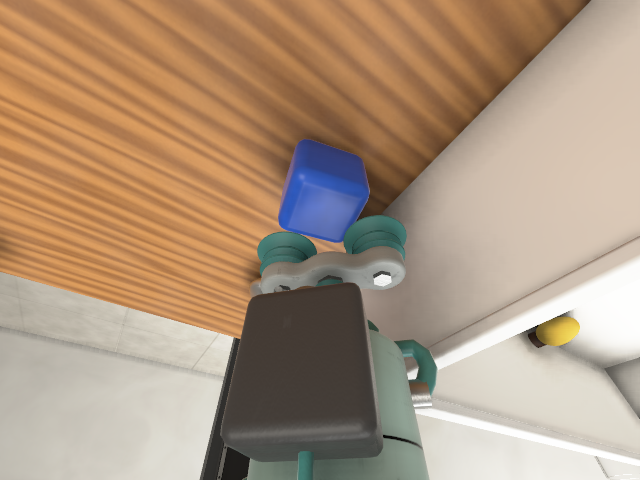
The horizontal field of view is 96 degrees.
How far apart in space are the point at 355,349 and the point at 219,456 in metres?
0.894

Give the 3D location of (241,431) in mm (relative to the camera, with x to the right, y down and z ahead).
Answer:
(-15, 37, 56)

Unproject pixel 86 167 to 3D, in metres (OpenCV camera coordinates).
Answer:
(-0.174, -0.054, 0.213)

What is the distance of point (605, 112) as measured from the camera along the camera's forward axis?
0.118 meters

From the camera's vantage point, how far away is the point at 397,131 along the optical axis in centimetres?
19.3

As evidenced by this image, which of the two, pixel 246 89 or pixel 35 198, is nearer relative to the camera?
pixel 246 89

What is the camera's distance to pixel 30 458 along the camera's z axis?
1.586m

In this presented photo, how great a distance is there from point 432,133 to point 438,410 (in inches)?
7.34

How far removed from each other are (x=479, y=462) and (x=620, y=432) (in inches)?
79.45

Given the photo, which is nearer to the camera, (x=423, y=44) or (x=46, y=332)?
(x=423, y=44)

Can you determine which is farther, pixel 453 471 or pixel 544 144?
pixel 453 471

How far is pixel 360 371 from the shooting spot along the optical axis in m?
0.059

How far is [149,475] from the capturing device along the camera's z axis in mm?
1795

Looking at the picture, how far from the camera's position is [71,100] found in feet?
0.594

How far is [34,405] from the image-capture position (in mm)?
1717

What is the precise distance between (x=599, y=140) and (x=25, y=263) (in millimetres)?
448

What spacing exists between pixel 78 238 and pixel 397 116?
29.4cm

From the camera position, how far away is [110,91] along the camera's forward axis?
0.581ft

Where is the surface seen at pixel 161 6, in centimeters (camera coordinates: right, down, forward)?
(-8.2, -12.1, 14.9)

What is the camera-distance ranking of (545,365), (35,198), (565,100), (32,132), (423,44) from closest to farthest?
(565,100)
(423,44)
(32,132)
(35,198)
(545,365)

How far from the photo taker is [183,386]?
2.191 meters

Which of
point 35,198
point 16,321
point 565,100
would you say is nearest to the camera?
point 565,100

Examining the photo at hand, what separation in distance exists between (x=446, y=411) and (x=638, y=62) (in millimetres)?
208
